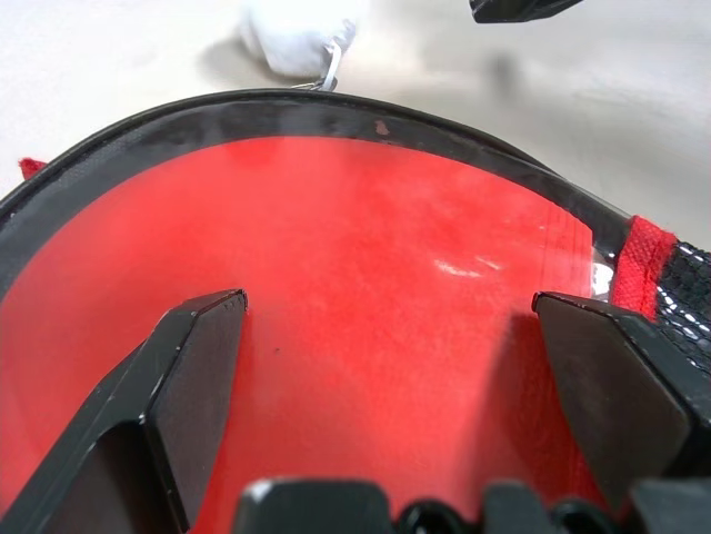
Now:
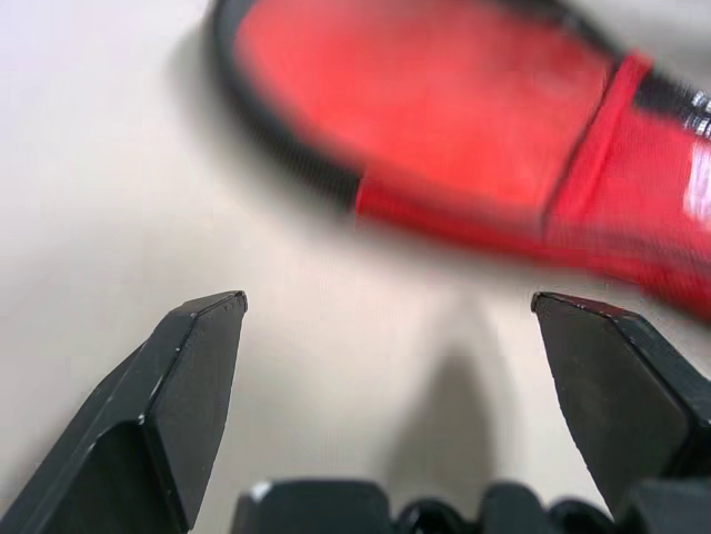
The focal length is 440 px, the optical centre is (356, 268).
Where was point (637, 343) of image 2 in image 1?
on the gripper
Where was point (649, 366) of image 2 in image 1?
on the gripper
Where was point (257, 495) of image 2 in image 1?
on the gripper
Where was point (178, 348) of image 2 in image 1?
on the gripper
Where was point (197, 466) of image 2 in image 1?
on the gripper
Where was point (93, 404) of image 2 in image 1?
on the gripper
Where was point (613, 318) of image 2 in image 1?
on the gripper
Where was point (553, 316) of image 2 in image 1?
on the gripper
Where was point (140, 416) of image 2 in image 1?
on the gripper
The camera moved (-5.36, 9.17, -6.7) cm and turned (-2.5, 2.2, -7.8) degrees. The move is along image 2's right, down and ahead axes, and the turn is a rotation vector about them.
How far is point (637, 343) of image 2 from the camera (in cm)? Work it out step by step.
Same point in image 1: it moves with the camera, so can't triangulate
Estimated depth ≈ 7.0 cm
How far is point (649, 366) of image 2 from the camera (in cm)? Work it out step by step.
Same point in image 1: it moves with the camera, so can't triangulate
Estimated depth ≈ 6.6 cm
